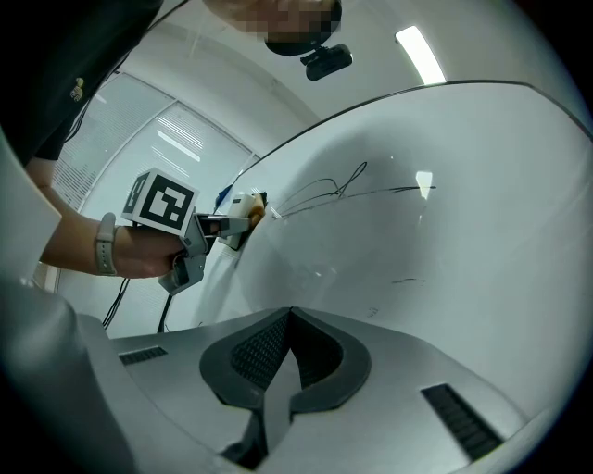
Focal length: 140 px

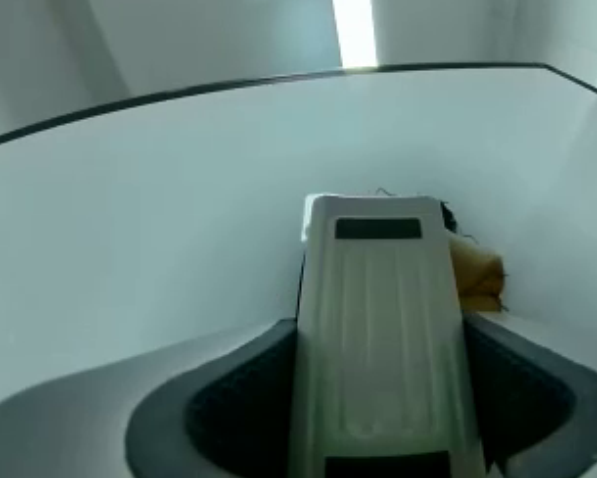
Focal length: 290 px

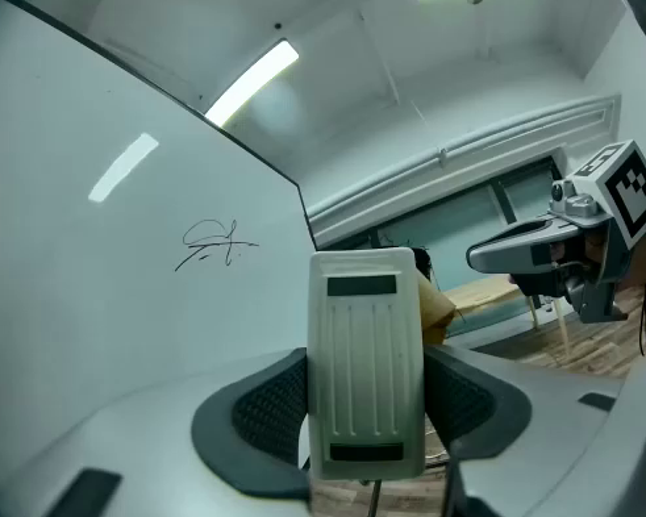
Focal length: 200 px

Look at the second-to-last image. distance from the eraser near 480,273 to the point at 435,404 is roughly 5 cm
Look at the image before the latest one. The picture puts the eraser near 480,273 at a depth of 10 cm.
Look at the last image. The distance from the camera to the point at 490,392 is 4 cm.
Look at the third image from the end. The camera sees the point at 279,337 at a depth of 8 cm.
